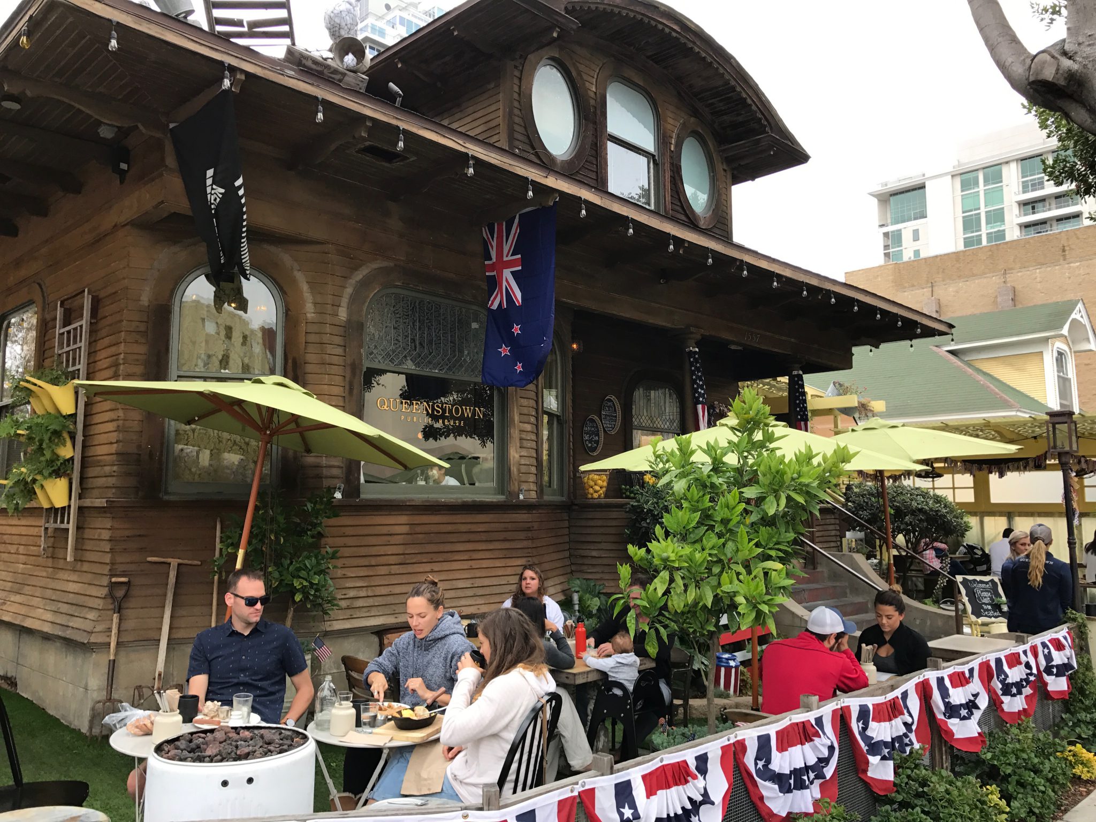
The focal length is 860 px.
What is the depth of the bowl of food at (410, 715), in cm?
450.8
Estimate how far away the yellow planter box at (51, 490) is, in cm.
774.6
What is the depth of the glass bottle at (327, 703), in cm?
470.7
